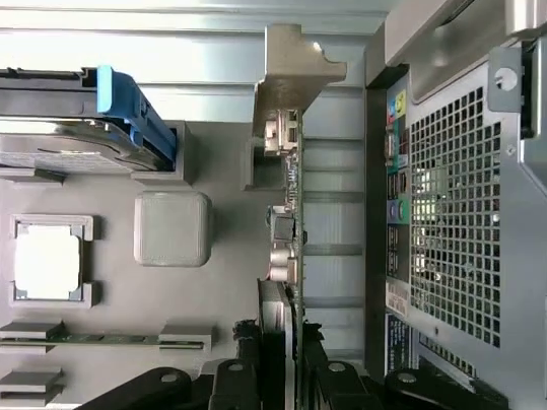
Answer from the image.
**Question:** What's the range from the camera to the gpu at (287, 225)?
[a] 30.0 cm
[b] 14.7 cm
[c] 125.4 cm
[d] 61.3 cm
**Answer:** [b] 14.7 cm

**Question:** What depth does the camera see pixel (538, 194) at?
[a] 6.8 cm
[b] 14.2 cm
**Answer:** [b] 14.2 cm

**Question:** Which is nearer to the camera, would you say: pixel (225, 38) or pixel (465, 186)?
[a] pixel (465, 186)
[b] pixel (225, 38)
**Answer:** [a] pixel (465, 186)

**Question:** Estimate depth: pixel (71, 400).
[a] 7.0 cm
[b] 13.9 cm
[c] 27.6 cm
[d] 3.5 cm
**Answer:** [c] 27.6 cm

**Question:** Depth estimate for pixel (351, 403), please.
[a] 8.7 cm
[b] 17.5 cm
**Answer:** [a] 8.7 cm

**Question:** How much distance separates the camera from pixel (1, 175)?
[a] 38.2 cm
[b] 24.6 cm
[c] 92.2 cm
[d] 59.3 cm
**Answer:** [b] 24.6 cm

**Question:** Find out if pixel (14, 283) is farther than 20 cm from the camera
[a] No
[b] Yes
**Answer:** [b] Yes

